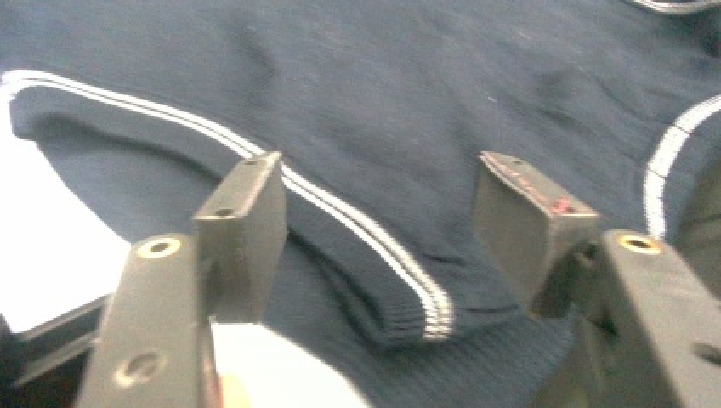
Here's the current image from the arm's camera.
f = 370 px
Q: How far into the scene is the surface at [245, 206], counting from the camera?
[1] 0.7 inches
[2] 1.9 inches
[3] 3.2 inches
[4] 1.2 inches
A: [3] 3.2 inches
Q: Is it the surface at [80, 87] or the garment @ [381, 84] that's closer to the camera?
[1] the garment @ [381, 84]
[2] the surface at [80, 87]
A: [2] the surface at [80, 87]
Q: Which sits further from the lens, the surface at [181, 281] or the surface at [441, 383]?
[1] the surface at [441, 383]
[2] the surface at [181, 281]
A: [1] the surface at [441, 383]
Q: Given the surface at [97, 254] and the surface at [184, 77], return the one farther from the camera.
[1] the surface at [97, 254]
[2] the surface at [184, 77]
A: [2] the surface at [184, 77]
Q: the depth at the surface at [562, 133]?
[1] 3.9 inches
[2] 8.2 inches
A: [2] 8.2 inches
